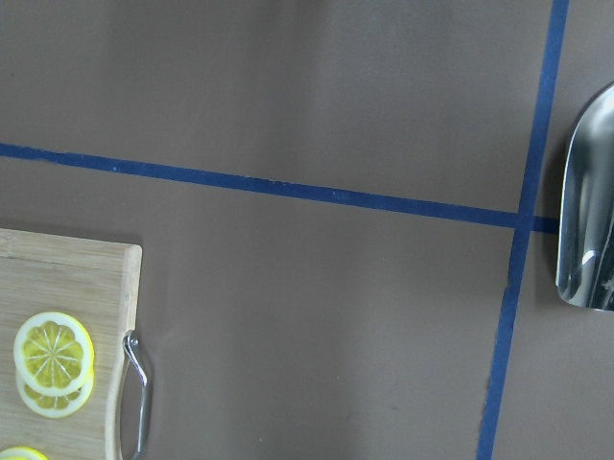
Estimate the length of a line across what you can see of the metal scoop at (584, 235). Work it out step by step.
True span: about 12.3 cm
Endpoints: (584, 105), (584, 307)
Span in pixels = 307 - 105 = 202 px
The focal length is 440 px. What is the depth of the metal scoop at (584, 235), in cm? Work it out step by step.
Depth = focal length * true span / span in pixels = 440 * 12.3 / 202 = 26.8 cm
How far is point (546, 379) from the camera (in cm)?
28.6
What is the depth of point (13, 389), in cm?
31.2
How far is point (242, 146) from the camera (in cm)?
30.7
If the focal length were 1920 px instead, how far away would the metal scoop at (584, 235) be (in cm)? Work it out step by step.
Depth = focal length * true span / span in pixels = 1920 * 12.3 / 202 = 116.9 cm
